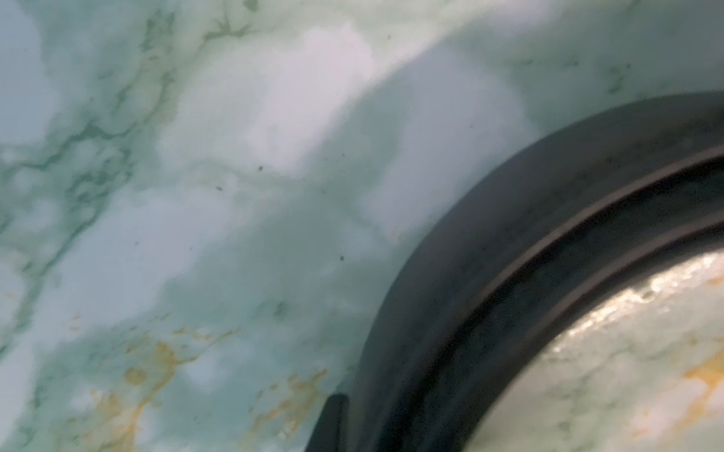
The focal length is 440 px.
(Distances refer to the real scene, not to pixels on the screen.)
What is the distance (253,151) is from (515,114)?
0.050m

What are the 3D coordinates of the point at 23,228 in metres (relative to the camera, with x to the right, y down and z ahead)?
(-0.072, 0.000, 0.095)

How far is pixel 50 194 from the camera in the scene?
0.092 meters

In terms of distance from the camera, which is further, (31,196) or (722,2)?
(31,196)

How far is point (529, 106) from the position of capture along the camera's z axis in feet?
0.250

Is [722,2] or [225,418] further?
[225,418]

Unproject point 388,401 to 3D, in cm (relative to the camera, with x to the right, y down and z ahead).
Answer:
(0.4, 2.4, 6.8)

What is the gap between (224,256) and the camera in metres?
0.092

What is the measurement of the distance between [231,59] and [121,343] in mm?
64

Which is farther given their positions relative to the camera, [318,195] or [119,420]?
[119,420]

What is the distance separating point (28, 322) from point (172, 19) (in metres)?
0.072

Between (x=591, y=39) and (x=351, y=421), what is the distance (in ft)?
0.241

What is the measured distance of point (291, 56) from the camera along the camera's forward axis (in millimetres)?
78

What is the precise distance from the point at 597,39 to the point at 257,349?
0.286 ft

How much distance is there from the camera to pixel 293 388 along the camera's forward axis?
99mm

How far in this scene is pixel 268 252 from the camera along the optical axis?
0.297 feet

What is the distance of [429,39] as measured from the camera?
0.075 metres

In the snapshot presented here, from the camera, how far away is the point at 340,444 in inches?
3.09

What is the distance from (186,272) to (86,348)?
0.031 m

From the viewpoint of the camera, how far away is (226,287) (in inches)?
3.70

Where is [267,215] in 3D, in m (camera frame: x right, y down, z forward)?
(-0.019, -0.002, 0.088)
